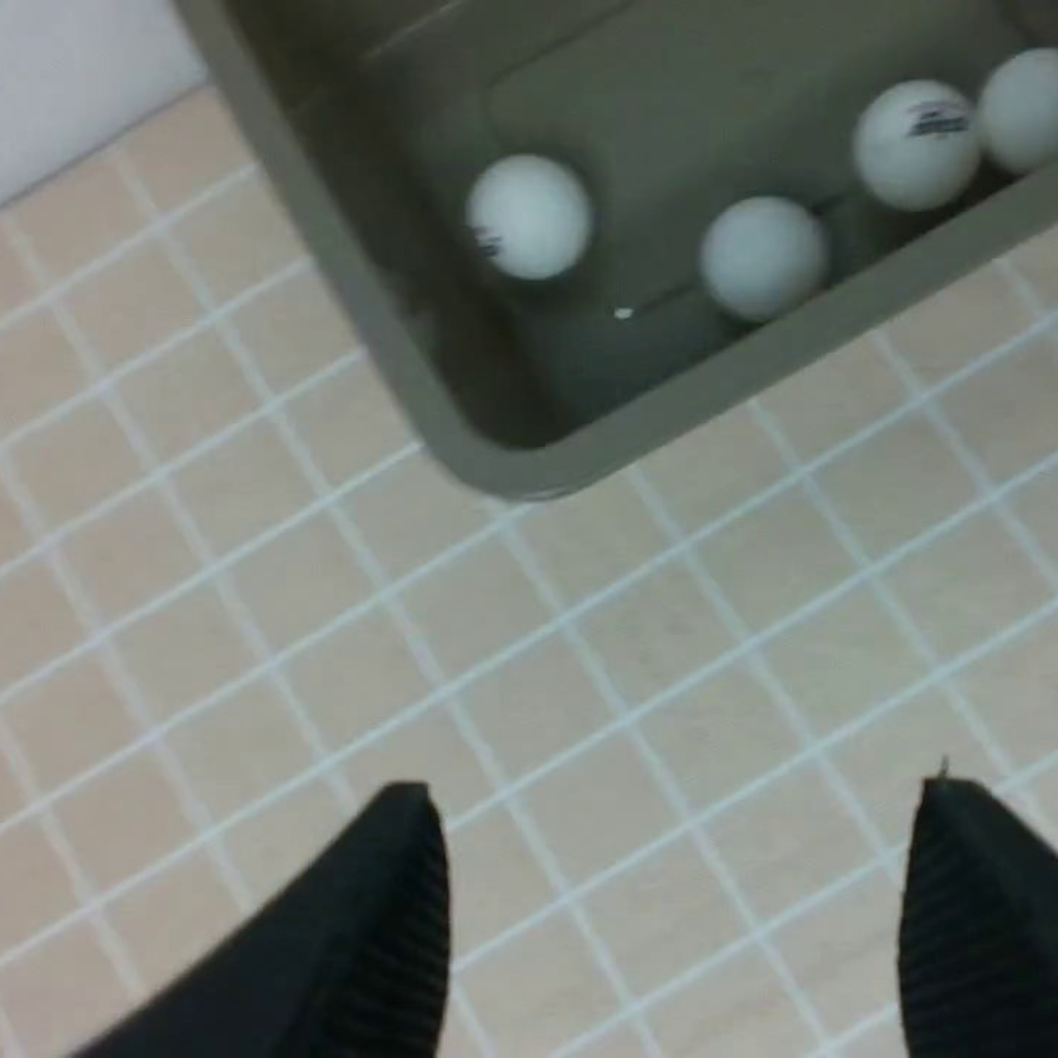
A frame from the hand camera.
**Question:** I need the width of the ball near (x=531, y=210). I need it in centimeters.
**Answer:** 3.9cm, roughly.

